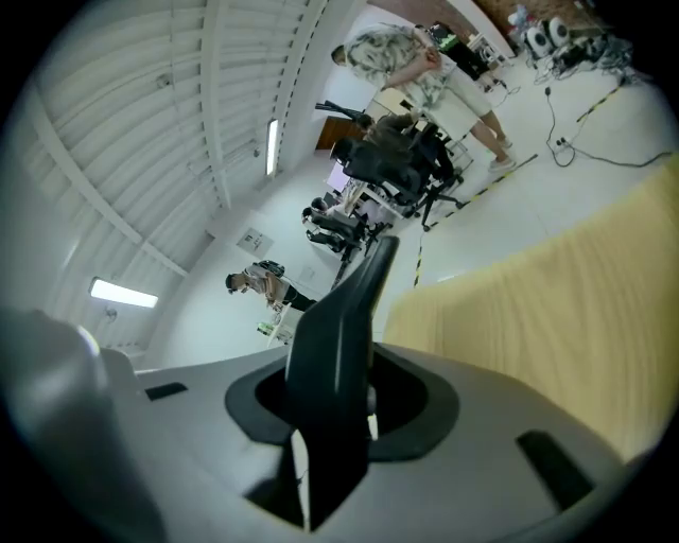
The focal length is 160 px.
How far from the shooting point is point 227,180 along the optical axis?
2492 millimetres

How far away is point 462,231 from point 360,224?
1.434 metres

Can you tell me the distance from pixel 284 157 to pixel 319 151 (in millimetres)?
1754

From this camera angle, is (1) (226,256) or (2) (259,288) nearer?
(2) (259,288)

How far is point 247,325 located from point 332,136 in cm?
623.9

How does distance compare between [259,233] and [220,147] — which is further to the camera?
[259,233]

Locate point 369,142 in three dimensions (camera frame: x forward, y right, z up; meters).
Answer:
(1.089, 0.235, 1.010)

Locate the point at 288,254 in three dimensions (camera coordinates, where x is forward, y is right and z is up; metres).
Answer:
(3.268, -1.102, 0.293)

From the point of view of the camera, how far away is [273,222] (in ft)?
10.986

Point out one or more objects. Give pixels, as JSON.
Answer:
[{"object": "table", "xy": [552, 318]}]

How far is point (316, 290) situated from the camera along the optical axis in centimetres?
327.9

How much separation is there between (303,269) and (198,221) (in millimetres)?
2284

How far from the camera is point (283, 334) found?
8.849 ft

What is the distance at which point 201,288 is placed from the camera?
2437 millimetres

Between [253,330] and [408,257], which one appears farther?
[253,330]

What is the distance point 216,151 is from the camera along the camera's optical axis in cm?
163.5

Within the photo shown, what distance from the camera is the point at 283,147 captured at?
11.149 ft

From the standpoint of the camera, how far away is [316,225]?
2293 millimetres
